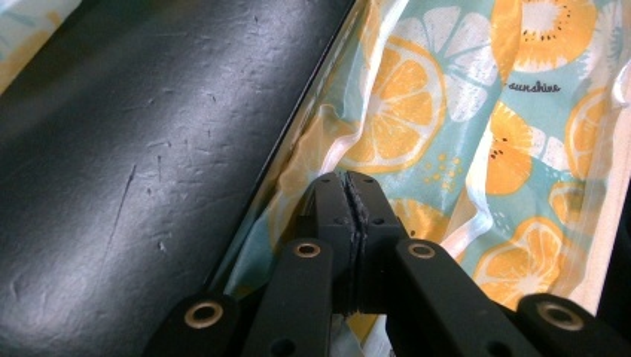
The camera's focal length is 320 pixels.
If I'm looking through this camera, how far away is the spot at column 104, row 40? Somewhere near 0.118 m.
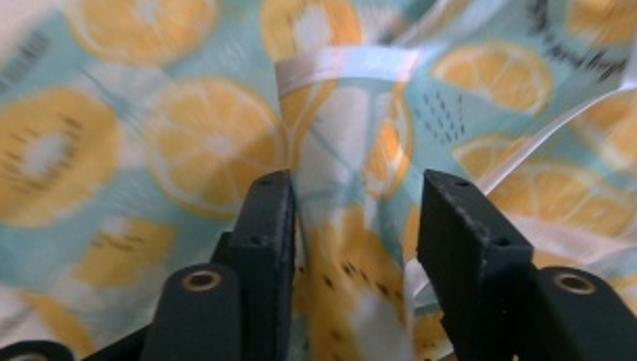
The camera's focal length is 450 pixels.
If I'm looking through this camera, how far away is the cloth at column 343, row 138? Somewhere near 0.099 m.
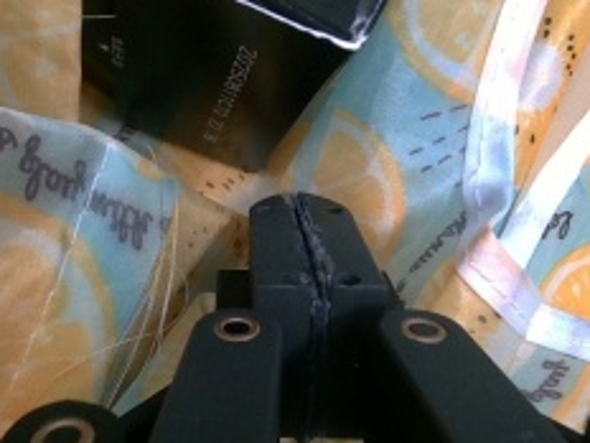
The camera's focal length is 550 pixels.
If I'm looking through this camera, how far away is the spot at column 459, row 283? Somewhere near 0.125 m.
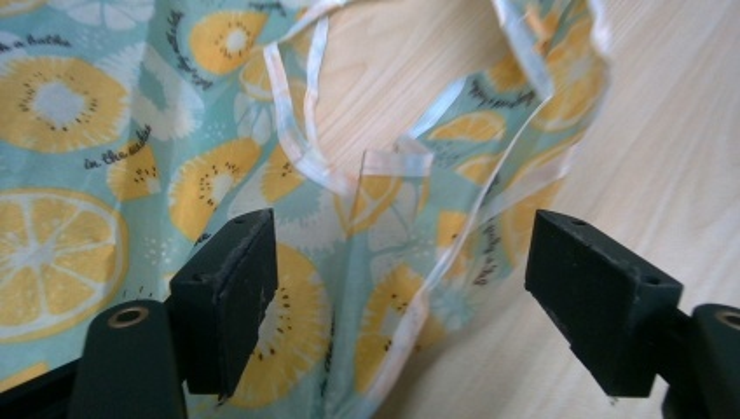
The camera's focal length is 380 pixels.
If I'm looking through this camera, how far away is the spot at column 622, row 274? Somewhere near 0.069 m.
